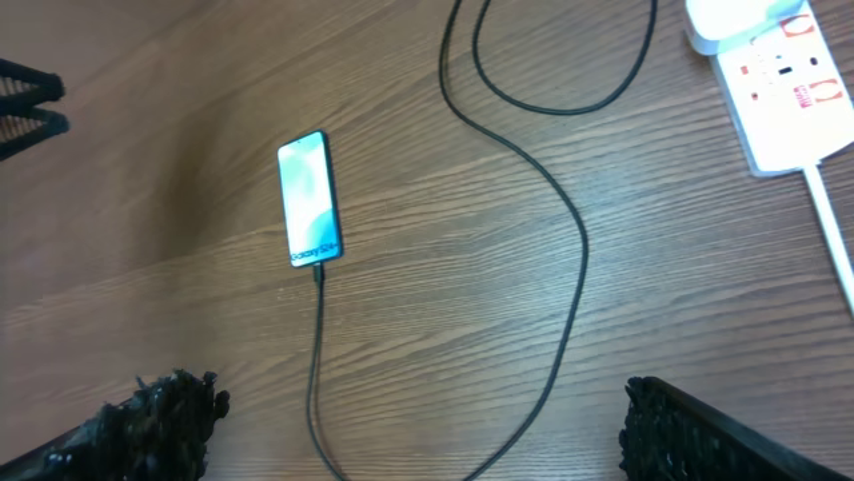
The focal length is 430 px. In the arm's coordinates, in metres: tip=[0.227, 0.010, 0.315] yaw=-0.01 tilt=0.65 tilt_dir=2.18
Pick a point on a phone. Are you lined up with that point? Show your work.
Phone: pixel (312, 225)
Spot straight below the gripper: (571, 307)
Gap right in the picture ≈ -0.291 m
Gap up in the picture ≈ 0.088 m
Picture right, in the arm's axes = (cos(yaw), sin(yaw)) = (cos(-0.01), sin(-0.01)) = (1.000, -0.010)
Picture up, in the arm's axes = (-sin(yaw), cos(yaw)) = (0.010, 1.000)
Move = gap right × picture right + gap up × picture up = -0.291 × (1.000, -0.010) + 0.088 × (0.010, 1.000) = (-0.290, 0.091) m
Target = tip + move = (0.227, 0.010) + (-0.290, 0.091) = (-0.063, 0.101) m
Distance to move = √((-0.290)² + 0.091²) = 0.304 m
Lined up (within 0.02 m)? 0.304 ≥ 0.02, so no
